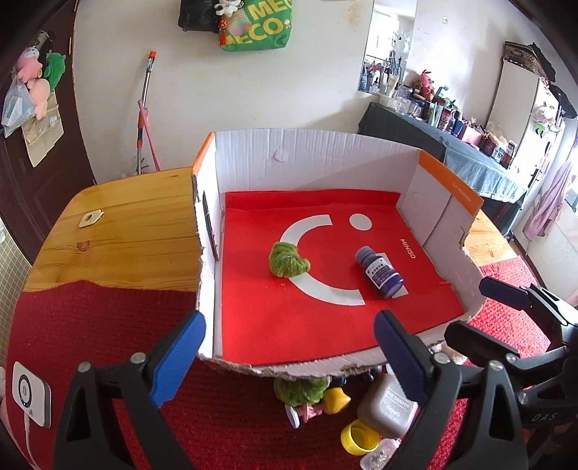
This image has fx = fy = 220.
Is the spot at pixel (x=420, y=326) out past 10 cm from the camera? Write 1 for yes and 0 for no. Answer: 1
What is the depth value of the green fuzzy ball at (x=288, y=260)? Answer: Maybe 20.4 cm.
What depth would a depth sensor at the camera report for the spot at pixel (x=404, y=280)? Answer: I'd say 22.4 cm.
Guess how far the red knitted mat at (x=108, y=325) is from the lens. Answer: Maybe 15.7 cm.
